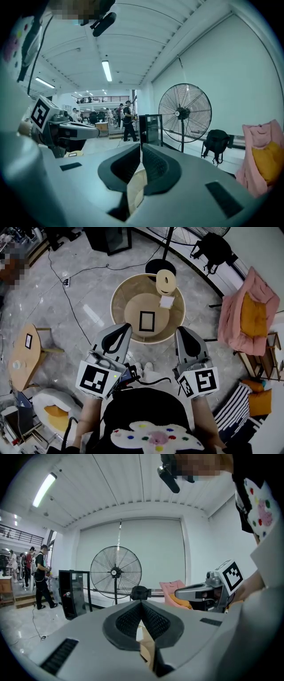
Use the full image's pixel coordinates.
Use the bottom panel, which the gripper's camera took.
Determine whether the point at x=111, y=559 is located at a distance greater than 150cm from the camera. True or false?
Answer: false
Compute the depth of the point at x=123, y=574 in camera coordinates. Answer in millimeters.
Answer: approx. 1012mm
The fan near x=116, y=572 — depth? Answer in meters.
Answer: approx. 0.935m
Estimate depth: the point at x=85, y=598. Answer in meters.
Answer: approx. 1.112m
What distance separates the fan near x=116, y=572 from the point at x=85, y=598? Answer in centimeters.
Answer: approx. 100.4cm
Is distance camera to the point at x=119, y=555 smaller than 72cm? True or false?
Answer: false
